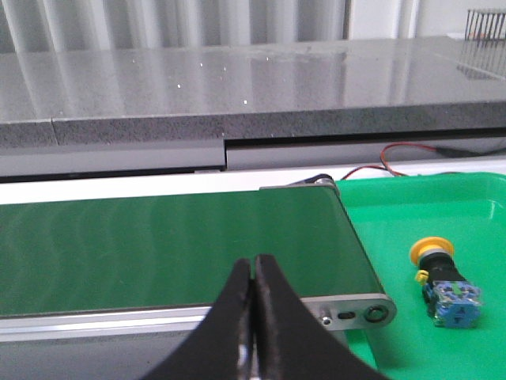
- Along the approach direction, how far must the gripper still advance to reach the green tray at x=459, y=207 (mm)?
- 328 mm
- Side of the green tray at x=459, y=207 with respect to the end effector: left or right?
- right
